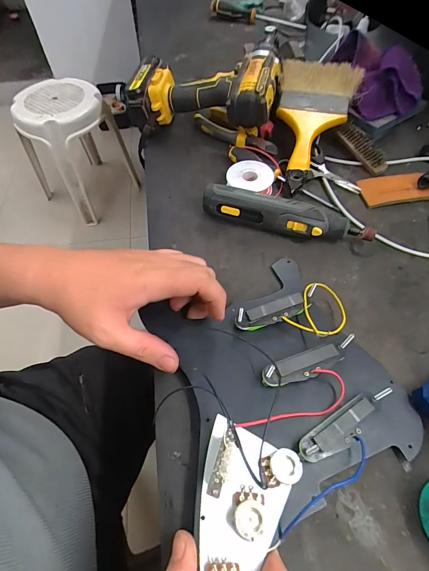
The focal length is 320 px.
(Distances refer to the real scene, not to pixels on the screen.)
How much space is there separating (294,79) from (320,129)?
0.310 ft

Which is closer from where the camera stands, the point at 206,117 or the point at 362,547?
the point at 362,547

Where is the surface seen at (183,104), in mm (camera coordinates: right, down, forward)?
(-49, -282, 494)

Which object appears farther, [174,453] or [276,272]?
[276,272]

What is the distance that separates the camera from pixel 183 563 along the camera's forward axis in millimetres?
207

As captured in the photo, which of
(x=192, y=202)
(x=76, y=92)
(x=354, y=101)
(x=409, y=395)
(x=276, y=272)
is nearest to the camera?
(x=409, y=395)

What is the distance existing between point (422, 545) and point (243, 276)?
0.27 m

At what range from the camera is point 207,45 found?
73.6 cm

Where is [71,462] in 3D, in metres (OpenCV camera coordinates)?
(-0.164, 0.204, 0.364)

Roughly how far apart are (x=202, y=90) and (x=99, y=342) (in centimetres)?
40.5

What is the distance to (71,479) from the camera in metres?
0.34

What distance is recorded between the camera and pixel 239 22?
2.650ft

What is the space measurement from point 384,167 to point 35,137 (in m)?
1.19

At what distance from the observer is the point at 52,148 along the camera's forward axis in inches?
46.14

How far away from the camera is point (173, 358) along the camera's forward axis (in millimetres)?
278

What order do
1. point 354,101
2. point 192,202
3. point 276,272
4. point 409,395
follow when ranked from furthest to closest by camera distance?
point 354,101 → point 192,202 → point 276,272 → point 409,395

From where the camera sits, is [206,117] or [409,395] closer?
[409,395]

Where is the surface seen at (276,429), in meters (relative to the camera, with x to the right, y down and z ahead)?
(0.050, 0.118, 0.258)

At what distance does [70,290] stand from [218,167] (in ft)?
0.94

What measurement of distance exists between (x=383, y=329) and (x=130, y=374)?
1.235 ft

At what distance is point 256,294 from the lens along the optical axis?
13.42 inches

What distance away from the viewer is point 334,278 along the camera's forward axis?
35.6 cm

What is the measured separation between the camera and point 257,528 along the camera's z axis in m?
0.21
